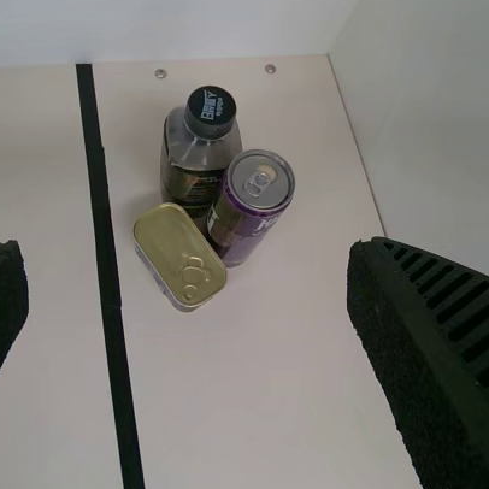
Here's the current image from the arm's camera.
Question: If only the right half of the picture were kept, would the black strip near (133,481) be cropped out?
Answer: yes

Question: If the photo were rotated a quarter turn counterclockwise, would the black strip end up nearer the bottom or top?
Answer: bottom

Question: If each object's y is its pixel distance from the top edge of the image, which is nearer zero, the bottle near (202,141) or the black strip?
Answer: the bottle

